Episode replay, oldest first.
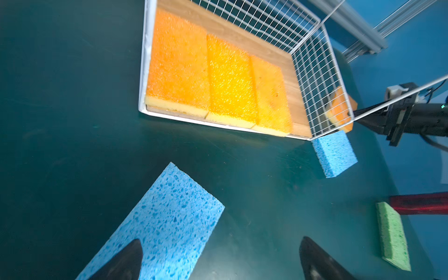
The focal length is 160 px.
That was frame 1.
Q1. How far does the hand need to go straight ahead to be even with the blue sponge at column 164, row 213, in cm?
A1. 4.9

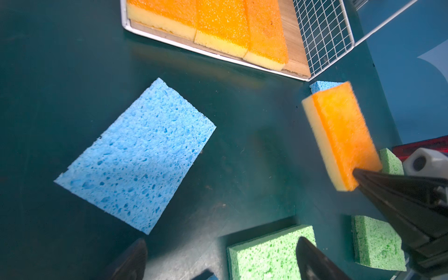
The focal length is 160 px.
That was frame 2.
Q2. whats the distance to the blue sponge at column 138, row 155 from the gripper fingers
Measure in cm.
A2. 9.7

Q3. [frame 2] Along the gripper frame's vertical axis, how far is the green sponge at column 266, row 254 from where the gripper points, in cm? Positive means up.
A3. -7.3

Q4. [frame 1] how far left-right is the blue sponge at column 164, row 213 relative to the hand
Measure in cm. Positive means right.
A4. -5.1

